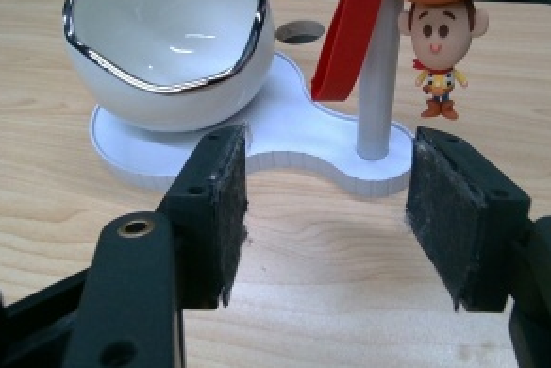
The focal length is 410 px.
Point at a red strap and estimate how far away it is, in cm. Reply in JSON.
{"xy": [348, 38], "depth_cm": 18.0}
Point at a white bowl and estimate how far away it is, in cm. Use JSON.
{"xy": [170, 27], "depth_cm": 31.9}
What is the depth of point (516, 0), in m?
1.68
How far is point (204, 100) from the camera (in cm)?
24.7
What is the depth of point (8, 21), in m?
0.51
